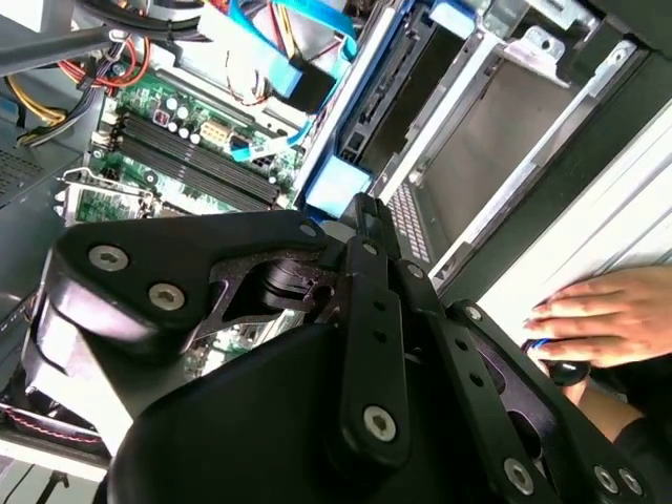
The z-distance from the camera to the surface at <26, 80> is 31.2 centimeters.
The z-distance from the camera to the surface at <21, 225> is 29.7 centimeters.
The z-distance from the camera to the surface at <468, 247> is 19.3 centimeters.
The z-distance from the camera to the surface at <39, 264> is 35.7 centimeters.
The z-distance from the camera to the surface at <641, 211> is 36.6 centimeters.
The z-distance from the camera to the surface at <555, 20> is 14.2 centimeters.
